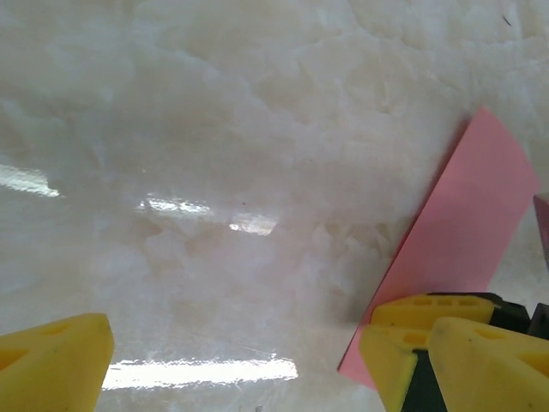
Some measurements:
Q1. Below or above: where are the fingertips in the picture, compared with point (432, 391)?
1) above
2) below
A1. 1

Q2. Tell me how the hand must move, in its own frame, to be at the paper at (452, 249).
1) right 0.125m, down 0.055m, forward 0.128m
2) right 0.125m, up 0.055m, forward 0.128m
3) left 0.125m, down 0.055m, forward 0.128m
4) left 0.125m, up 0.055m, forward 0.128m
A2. 1

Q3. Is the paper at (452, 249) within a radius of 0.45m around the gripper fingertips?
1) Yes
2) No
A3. 1

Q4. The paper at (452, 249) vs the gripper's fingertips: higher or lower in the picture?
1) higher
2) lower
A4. 1

